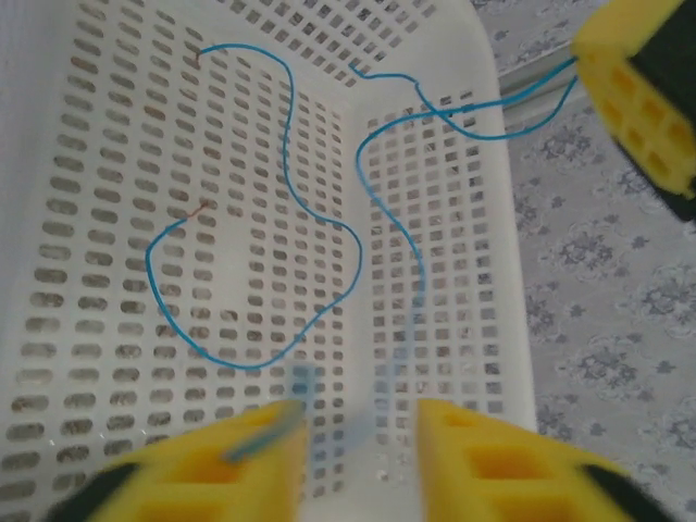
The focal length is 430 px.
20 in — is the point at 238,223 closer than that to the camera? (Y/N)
Y
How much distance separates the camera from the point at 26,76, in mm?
About 156 mm
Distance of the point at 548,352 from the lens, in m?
About 0.448 m
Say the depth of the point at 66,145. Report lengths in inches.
About 6.9 in
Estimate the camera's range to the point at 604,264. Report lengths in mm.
About 417 mm
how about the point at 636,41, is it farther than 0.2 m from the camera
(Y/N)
N
